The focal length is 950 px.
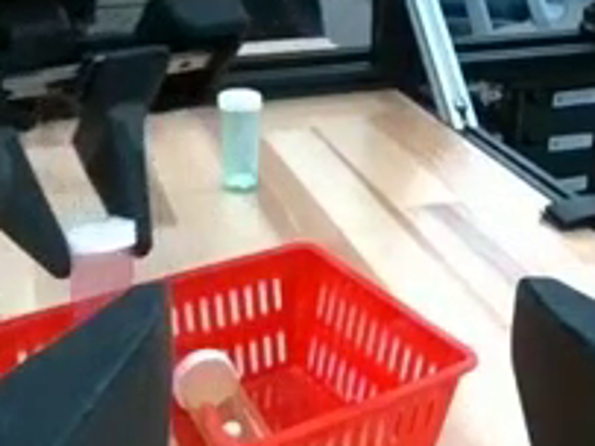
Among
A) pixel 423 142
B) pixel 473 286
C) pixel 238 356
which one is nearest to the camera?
pixel 238 356

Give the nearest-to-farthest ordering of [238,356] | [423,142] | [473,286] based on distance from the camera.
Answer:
[238,356]
[473,286]
[423,142]

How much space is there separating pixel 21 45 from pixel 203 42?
0.083m

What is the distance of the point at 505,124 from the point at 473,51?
2.88 inches

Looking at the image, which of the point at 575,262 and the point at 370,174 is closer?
the point at 575,262

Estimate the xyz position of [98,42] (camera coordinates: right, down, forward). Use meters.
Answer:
(-0.075, -0.068, 0.352)

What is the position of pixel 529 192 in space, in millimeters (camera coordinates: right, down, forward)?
(147, -21, 613)

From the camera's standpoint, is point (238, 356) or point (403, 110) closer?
point (238, 356)

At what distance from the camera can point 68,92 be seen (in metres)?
0.359

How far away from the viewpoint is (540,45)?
880 mm

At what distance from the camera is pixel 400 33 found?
797 millimetres

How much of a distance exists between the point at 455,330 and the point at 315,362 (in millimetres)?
82

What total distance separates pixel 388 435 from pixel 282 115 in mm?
450

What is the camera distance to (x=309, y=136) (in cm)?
70.8

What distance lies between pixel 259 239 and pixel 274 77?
0.904 feet

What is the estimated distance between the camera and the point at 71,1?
347mm

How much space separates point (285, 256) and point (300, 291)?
0.018 meters

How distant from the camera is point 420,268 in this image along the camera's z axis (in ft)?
1.701

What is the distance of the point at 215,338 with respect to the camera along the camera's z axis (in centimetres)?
39.8

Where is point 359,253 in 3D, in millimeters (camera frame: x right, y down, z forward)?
(34, 16, 533)

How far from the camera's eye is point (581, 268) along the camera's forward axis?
519 millimetres

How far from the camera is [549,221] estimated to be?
0.574 meters
